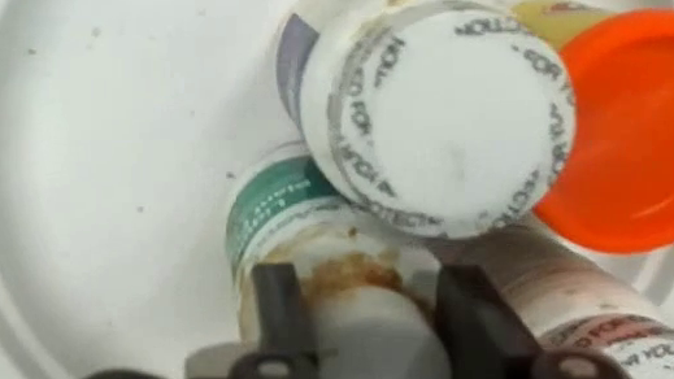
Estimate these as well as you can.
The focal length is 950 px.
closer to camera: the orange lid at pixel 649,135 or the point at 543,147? The point at 543,147 is in front.
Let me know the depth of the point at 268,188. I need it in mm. About 209 millimeters.
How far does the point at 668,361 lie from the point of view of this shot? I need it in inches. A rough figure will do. 7 inches.
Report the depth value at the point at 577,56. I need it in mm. Depth: 190 millimeters.
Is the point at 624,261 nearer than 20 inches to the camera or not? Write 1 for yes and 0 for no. 1
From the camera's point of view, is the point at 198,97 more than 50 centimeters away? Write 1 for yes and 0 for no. 0
